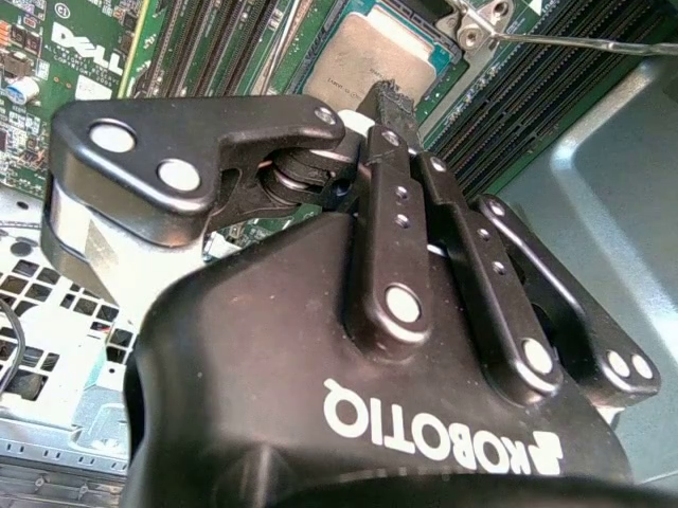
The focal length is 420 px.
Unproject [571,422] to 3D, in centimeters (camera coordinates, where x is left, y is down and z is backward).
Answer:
(-4.8, 3.6, -8.6)

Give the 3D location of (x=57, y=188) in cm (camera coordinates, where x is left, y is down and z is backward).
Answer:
(5.6, -1.2, -8.3)

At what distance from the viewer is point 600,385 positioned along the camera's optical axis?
0.328 ft

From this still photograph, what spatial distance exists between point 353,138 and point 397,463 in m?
0.101

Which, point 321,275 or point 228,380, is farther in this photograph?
point 321,275

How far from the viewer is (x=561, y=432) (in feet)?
0.272

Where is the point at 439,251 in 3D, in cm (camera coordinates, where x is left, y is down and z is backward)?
(-2.7, 0.1, -11.0)

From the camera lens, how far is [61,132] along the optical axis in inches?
3.00

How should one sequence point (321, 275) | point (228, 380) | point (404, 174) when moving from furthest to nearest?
1. point (404, 174)
2. point (321, 275)
3. point (228, 380)

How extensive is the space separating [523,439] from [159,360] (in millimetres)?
66

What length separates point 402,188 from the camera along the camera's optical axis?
0.108 m

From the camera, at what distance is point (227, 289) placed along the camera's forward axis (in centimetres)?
7.1

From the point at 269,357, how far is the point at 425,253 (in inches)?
1.70

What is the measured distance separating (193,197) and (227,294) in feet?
0.072

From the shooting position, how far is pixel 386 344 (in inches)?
2.86

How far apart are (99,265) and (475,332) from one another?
8.2 centimetres

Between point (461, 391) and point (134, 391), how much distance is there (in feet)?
0.192

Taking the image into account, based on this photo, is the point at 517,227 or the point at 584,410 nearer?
the point at 584,410

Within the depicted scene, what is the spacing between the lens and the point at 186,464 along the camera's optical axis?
55 millimetres

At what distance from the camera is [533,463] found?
0.074 m

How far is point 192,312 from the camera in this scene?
0.066 metres

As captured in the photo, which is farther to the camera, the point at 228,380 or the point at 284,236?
the point at 284,236

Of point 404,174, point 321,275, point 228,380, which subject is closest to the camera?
point 228,380
